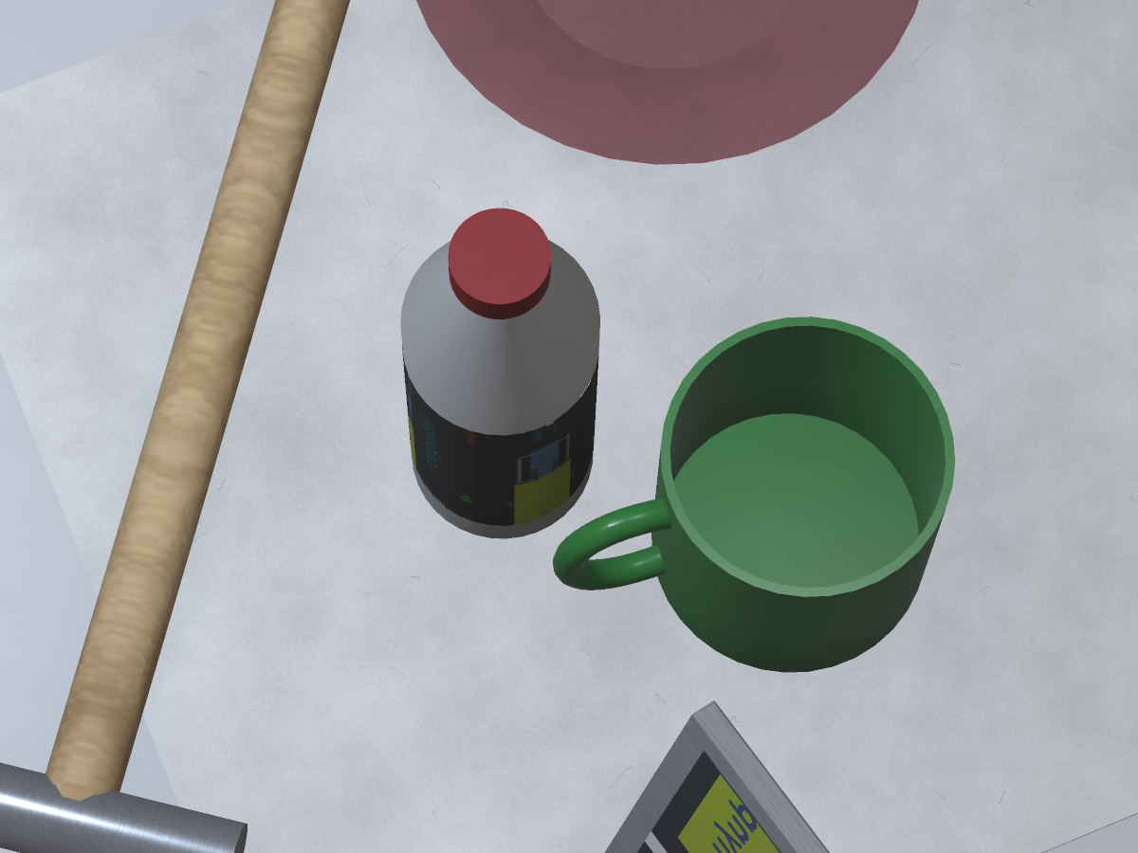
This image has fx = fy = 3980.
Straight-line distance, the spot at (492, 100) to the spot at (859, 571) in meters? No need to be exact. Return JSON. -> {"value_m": 0.2}
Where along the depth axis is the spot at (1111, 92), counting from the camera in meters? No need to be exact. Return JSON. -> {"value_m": 1.4}
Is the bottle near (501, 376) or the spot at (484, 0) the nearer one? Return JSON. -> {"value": "bottle near (501, 376)"}
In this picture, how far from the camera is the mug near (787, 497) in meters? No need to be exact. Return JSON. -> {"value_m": 1.3}
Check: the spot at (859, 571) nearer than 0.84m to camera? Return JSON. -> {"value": false}
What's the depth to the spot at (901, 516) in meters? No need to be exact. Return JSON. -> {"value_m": 1.3}
